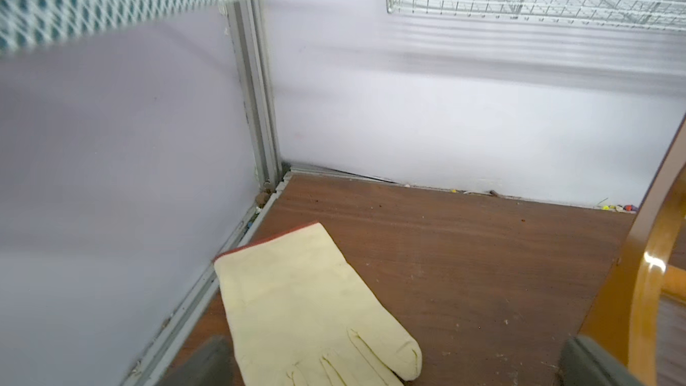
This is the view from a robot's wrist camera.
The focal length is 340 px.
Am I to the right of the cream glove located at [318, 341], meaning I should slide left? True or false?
True.
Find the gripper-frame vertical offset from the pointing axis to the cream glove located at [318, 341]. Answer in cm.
down by 19.2
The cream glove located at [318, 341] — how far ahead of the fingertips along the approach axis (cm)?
14.8
